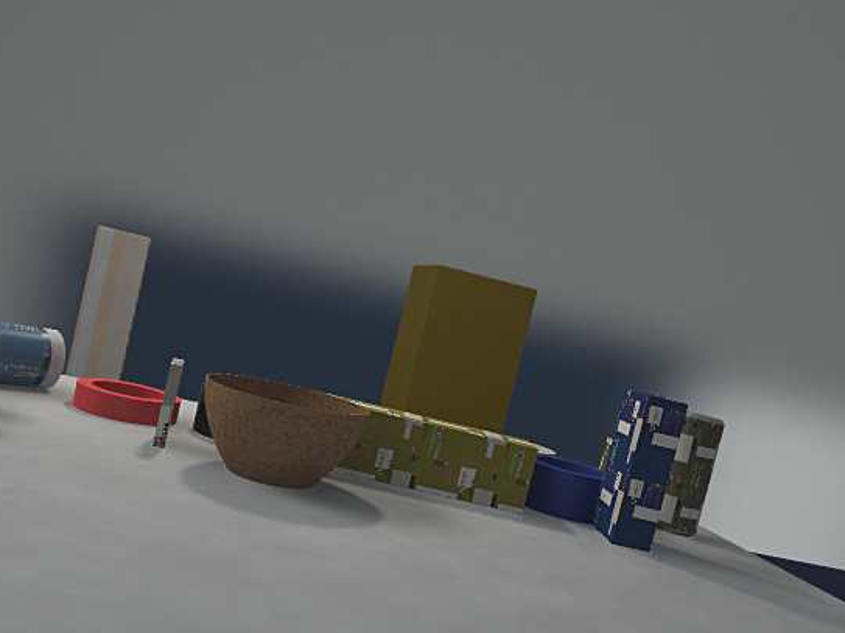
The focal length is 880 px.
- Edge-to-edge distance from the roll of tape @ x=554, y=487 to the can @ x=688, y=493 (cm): 6.3
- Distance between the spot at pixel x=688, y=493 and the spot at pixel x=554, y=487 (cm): 16.8
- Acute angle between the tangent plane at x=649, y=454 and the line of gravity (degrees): 0
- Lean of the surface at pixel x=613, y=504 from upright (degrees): 1
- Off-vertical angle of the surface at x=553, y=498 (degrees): 0
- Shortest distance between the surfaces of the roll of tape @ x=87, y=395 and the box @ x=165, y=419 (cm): 4.4
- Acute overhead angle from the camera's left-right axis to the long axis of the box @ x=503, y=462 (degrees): 4
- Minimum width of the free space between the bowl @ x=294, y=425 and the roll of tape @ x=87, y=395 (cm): 10.1
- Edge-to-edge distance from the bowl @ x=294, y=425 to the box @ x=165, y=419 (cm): 2.5
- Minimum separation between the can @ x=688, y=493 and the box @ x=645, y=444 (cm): 8.2
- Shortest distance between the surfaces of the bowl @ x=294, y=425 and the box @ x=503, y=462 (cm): 1.0
